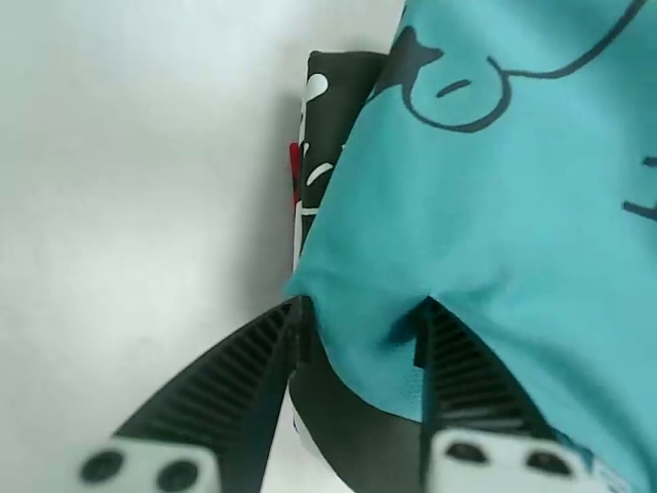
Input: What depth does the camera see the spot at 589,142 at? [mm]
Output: It's about 140 mm away.
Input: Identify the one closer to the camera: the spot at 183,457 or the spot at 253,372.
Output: The spot at 183,457 is nearer the lens.
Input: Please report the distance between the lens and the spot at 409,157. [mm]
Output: That's 129 mm.
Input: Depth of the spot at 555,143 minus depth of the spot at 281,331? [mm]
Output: Roughly 23 mm.
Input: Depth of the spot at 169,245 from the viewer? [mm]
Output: I'd estimate 195 mm.
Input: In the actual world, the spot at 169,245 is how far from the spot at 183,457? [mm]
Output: I'd say 134 mm.
